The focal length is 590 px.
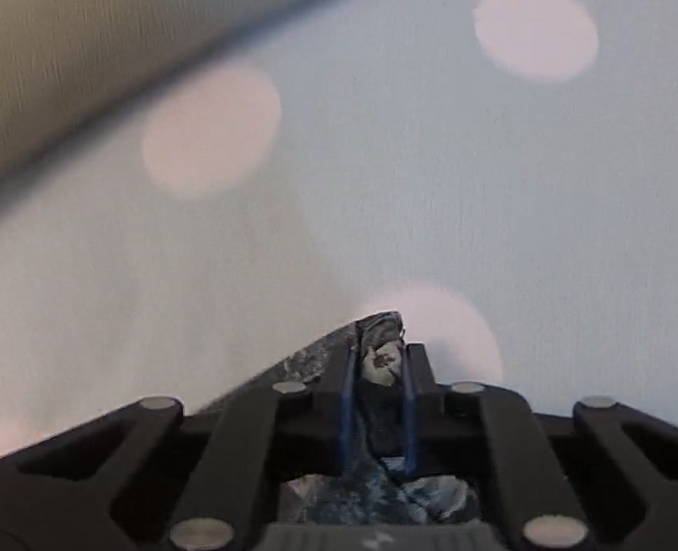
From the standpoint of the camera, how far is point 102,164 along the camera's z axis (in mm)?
253

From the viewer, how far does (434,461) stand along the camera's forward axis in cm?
9.3

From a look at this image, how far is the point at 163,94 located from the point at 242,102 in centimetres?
4.0

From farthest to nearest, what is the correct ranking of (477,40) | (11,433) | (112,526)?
(477,40) > (11,433) > (112,526)

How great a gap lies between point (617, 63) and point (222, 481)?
0.903ft

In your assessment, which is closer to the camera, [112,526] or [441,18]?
[112,526]

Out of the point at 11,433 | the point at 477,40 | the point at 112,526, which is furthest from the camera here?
the point at 477,40

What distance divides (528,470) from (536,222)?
0.173 meters

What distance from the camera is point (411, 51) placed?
270 millimetres

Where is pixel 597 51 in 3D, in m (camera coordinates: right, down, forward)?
(0.129, -0.110, 0.265)

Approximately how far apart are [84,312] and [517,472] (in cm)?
19.6

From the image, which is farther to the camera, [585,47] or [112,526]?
[585,47]

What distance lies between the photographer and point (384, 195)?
0.780 feet

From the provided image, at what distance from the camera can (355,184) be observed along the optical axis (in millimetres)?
240

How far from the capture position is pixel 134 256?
0.762 feet

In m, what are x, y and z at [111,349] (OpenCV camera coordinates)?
(-0.086, 0.029, 0.217)

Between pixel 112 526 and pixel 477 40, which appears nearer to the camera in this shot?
pixel 112 526

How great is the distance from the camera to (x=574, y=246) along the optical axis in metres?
0.224

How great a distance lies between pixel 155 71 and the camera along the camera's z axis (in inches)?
10.23

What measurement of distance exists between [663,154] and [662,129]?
1.4 cm

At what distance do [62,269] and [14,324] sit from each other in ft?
0.104

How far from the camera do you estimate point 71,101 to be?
243 mm

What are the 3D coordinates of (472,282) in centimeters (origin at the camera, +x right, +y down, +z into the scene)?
(5.0, 0.3, 22.1)
